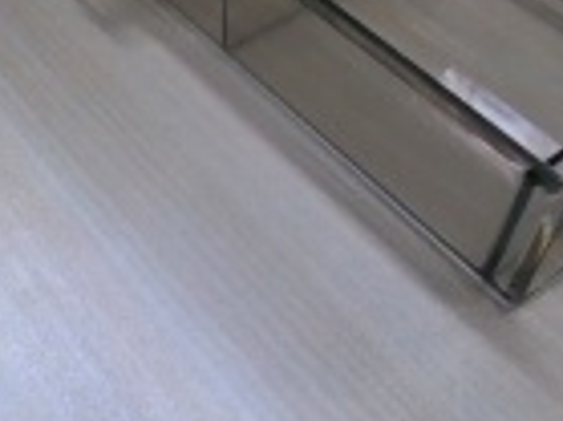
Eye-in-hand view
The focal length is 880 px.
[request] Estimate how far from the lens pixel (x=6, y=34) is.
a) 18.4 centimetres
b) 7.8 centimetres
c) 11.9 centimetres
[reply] a
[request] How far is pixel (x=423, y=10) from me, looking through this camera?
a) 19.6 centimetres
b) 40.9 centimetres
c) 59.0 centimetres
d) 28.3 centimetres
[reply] a
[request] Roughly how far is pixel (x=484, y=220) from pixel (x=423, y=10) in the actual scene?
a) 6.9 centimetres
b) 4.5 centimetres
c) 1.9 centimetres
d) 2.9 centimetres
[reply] a
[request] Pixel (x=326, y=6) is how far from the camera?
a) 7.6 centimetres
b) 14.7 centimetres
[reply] b
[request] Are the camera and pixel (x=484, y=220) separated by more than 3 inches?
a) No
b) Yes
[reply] b
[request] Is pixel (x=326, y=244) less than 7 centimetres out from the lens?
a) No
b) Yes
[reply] a
